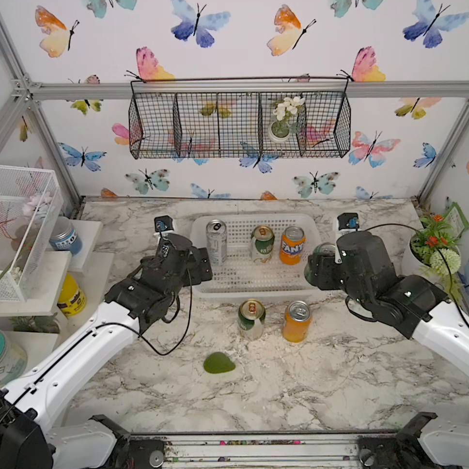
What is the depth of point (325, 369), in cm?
87.6
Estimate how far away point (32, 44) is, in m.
0.884
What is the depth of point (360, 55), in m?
0.916
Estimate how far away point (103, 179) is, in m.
1.206
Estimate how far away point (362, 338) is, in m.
0.924
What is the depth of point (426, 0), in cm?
82.2
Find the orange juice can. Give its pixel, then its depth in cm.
(297, 314), 84.4 cm
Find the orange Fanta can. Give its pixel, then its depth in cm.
(291, 249), 99.2 cm
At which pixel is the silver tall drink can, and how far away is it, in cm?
(216, 229), 95.9 cm
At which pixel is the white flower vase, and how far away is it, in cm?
(280, 128), 97.2 cm
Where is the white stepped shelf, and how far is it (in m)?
(39, 319), 0.852 m
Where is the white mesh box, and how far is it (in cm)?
(7, 216), 92.5 cm
